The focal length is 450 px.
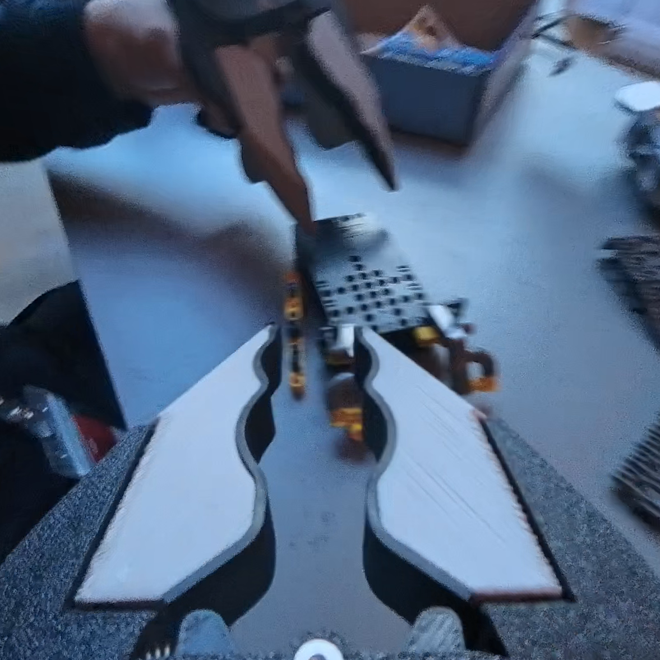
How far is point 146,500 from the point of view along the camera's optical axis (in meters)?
0.074

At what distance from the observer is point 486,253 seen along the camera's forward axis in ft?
1.037

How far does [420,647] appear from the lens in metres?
0.053

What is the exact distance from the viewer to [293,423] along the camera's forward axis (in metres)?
0.225

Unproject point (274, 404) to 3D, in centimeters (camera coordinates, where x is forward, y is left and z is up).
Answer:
(23.3, 3.0, -4.0)

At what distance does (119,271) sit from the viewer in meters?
0.305

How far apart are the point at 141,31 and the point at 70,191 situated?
147 mm

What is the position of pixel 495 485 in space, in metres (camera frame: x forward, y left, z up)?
(0.079, -0.029, -0.028)

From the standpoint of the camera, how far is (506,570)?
6.3cm

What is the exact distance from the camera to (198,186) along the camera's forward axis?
374 millimetres

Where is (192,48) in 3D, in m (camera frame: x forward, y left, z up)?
(0.237, 0.068, 0.136)

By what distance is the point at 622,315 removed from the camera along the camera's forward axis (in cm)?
27.6

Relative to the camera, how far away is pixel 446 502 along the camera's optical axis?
75 mm
